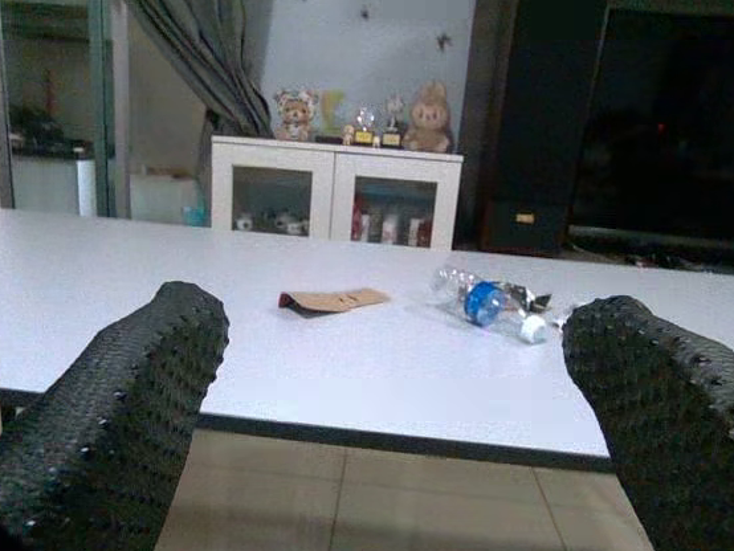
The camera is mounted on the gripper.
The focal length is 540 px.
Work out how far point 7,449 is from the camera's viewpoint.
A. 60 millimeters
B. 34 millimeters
A

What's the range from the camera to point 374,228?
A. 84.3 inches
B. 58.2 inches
B

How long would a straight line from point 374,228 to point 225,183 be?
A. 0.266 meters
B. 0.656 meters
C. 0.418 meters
C

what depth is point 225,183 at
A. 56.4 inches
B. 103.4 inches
A

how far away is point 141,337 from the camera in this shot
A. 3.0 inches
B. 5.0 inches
A

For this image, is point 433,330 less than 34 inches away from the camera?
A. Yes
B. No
A

